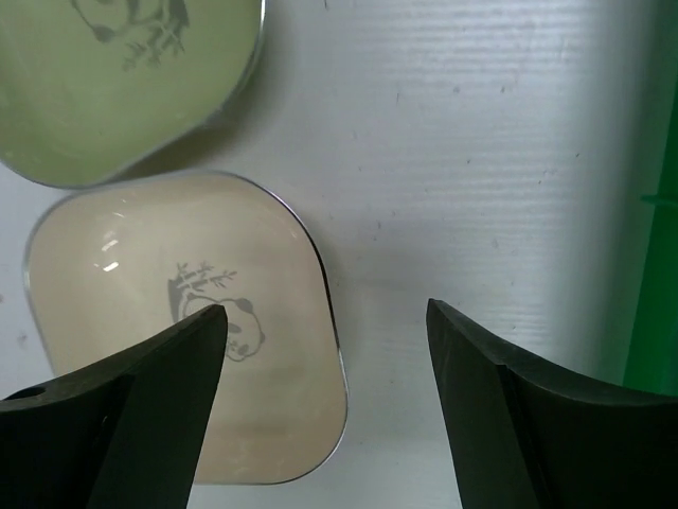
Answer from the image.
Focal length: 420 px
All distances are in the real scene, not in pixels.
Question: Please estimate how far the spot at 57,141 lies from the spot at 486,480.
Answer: 22.3 centimetres

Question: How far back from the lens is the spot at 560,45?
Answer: 15.7 centimetres

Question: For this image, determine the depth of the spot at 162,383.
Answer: 9.6 centimetres

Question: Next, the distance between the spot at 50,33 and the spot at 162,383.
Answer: 18.9 centimetres

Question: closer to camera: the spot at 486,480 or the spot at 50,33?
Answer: The spot at 486,480

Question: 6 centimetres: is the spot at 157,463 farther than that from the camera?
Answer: Yes

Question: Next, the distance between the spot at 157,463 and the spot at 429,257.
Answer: 13.1 centimetres

